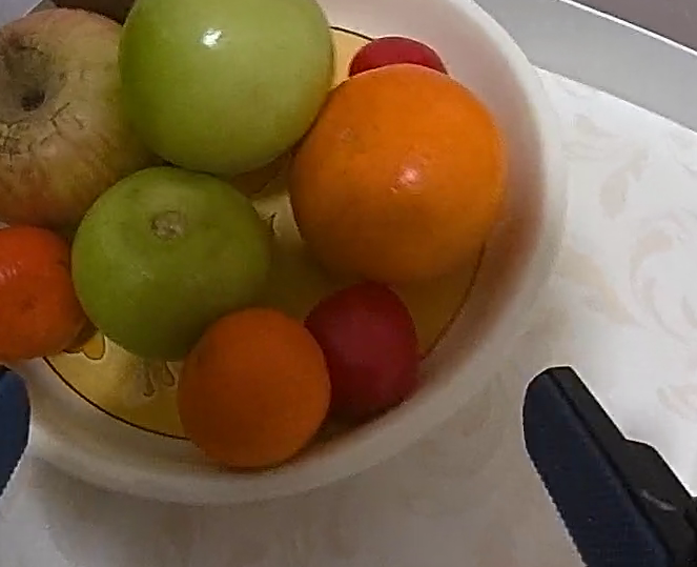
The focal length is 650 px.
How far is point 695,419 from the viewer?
167 millimetres

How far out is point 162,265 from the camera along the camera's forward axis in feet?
0.481

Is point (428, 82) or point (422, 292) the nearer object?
point (428, 82)

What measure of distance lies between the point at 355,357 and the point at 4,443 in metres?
0.084

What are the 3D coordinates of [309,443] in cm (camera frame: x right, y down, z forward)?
(-0.9, 3.9, 15.4)

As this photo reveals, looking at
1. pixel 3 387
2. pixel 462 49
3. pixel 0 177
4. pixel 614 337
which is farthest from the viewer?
pixel 462 49

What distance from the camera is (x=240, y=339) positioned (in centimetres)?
13.8

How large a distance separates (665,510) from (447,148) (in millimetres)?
101

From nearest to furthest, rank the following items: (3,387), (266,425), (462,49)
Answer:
(3,387)
(266,425)
(462,49)

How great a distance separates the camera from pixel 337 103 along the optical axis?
0.161 meters

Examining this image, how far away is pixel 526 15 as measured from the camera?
8.07 inches

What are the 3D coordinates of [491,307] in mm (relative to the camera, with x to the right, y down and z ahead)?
(37, 7, 164)

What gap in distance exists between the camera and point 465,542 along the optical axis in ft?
0.528

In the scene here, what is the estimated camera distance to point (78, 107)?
0.156 metres

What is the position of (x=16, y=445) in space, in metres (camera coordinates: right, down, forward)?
(-0.056, 0.030, 0.099)

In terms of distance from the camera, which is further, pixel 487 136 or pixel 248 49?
pixel 487 136

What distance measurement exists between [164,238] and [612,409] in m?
0.130

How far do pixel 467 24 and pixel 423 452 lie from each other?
13.4 centimetres

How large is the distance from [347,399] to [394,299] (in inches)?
1.12

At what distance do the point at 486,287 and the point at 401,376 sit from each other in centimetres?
3.8

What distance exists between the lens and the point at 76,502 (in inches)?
6.73

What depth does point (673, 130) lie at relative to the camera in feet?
0.669

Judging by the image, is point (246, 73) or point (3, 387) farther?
point (246, 73)
